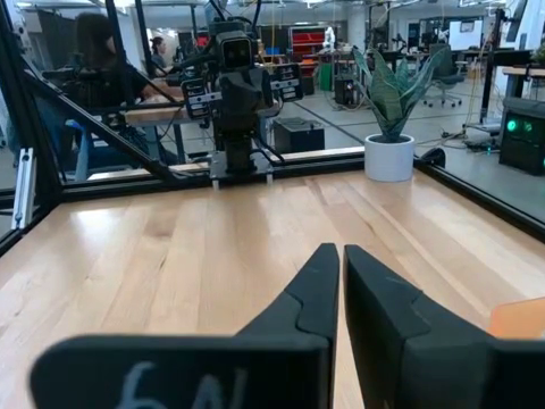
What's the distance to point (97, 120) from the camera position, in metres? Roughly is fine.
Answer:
0.71 metres
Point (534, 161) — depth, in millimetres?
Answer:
2798 millimetres
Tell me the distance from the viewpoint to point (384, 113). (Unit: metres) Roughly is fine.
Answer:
0.67 metres
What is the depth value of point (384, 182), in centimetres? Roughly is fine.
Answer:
69 centimetres
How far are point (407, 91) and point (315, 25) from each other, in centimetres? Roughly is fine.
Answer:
352 centimetres
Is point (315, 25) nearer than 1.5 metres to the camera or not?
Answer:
No
